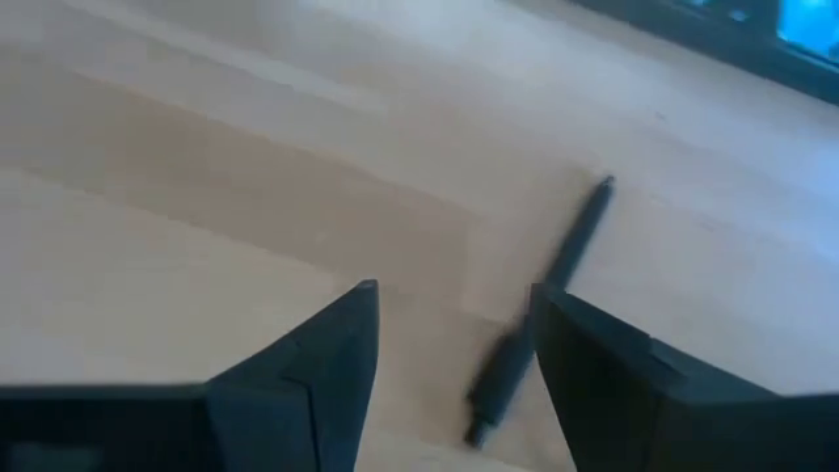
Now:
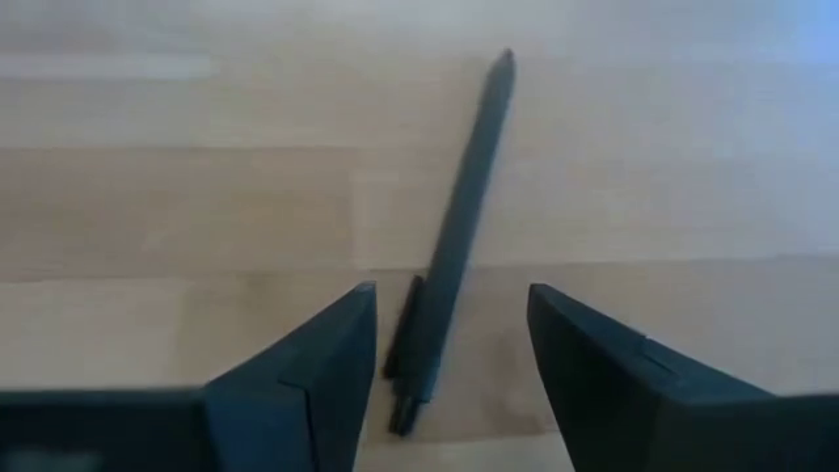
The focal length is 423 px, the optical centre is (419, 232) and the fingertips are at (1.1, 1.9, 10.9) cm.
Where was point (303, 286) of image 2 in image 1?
[418, 312]
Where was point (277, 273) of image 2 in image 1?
[401, 294]
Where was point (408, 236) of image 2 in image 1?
[502, 296]
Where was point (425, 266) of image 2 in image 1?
[512, 325]
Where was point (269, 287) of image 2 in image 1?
[396, 305]
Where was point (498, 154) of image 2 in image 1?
[585, 255]
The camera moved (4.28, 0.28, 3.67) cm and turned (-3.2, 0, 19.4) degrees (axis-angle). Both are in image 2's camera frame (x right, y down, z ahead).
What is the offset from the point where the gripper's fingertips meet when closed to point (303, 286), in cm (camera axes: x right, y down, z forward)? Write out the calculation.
Same point in image 1: (418, 312)
Lens distortion: small
Corrected for the turn = (418, 312) rotated by (3.2, 0, -19.4) degrees = (440, 284)
Parallax in x = 440 − 303 = 137 px
Pixels from centre = 440 − 419 = 21 px
Depth = (focal length × move right − pixels from centre × move ahead) ÷ parallax = (423 × 4.28 − 21 × 3.67) ÷ 137 = (1810.44 − 77.07) ÷ 137 = 1733.37 ÷ 137 = 12.7 cm
Right of the camera = (x − centre x) × depth ÷ focal length = (303 − 419) × 12.7 ÷ 423 = -3.5 cm
Down from the camera = (y − centre y) × depth ÷ focal length = (286 − 232) × 12.7 ÷ 423 = 1.6 cm
Offset = (right, down, depth) − fingertips = (-3.5, 1.6, 12.7) − (1.1, 1.9, 10.9) = (-4.6, -0.3, 1.8) cm
Is that point where the fingertips would close? no
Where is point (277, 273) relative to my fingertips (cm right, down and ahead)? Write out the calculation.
Same point in image 1: (401, 294)
Lens distortion: small
Corrected for the turn = (401, 294) rotated by (3.2, 0, -19.4) degrees = (419, 273)
Parallax in x = 419 − 277 = 142 px
Pixels from centre = 419 − 419 = 0 px
Depth = (focal length × move right − pixels from centre × move ahead) ÷ parallax = (423 × 4.28 − 0 × 3.67) ÷ 142 = (1810.44 − 0) ÷ 142 = 1810.44 ÷ 142 = 12.7 cm
Right of the camera = (x − centre x) × depth ÷ focal length = (277 − 419) × 12.7 ÷ 423 = -4.3 cm
Down from the camera = (y − centre y) × depth ÷ focal length = (273 − 232) × 12.7 ÷ 423 = 1.2 cm
Offset = (right, down, depth) − fingertips = (-4.3, 1.2, 12.7) − (1.1, 1.9, 10.9) = (-5.4, -0.7, 1.8) cm
Is that point where the fingertips would close? no
